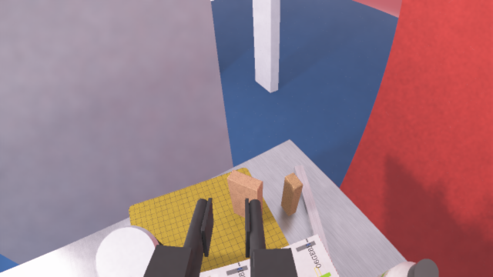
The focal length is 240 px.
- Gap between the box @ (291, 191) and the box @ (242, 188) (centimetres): 3
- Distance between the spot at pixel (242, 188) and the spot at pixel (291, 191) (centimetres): 6
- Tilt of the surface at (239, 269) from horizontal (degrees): 0
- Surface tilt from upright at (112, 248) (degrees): 90
